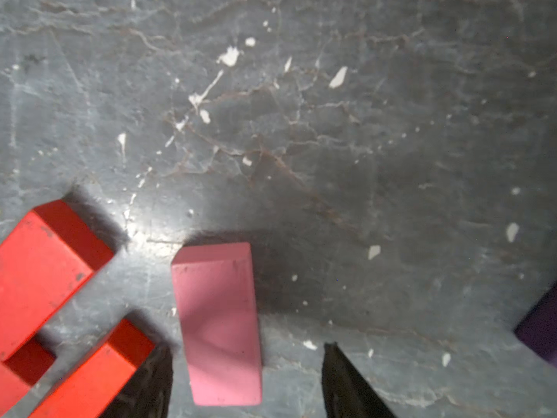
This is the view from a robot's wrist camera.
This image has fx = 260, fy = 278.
TCP to the light pink foot block at x=211, y=270 along tool axis:
1 centimeter
the light pink foot block at x=211, y=270 left-right relation to gripper:
left
fingers-to-light pink foot block at x=211, y=270 vertical offset, tool frame:
3 centimeters up
